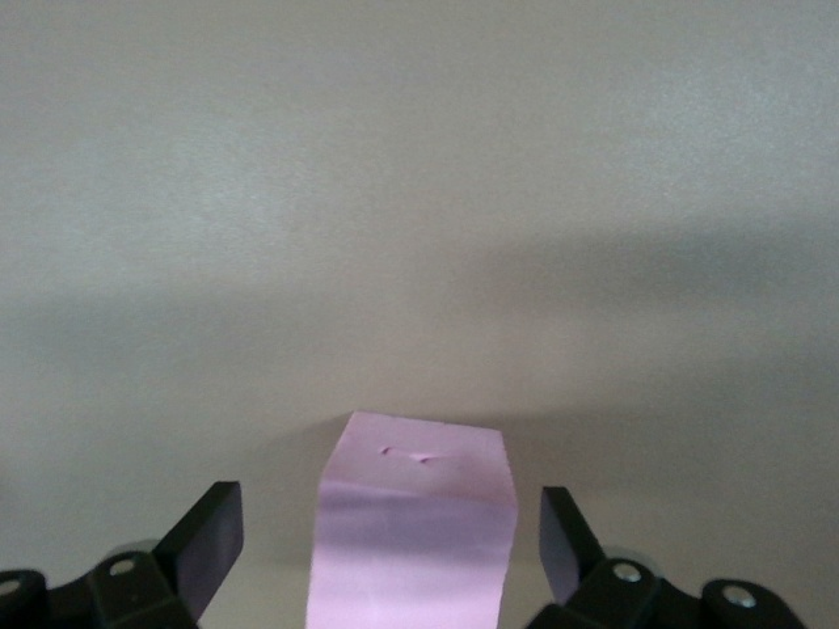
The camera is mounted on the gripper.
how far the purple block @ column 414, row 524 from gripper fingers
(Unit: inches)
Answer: ~0.4 in
